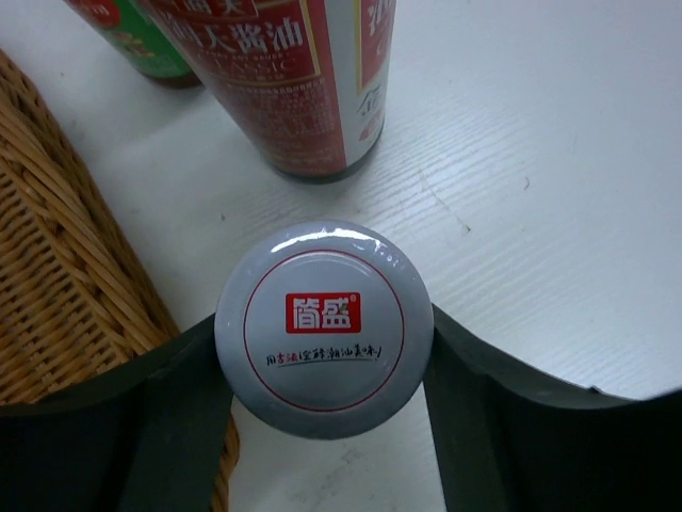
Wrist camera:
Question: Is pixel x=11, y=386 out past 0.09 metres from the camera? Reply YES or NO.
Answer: YES

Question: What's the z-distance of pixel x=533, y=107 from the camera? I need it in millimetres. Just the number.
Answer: 214

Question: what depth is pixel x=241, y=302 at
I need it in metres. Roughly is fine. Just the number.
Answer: 0.11

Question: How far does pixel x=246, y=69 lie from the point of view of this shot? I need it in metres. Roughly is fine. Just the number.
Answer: 0.11

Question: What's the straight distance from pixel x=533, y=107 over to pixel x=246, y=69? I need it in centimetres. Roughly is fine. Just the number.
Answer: 17

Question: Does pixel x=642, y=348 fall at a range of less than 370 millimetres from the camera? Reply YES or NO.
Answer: YES

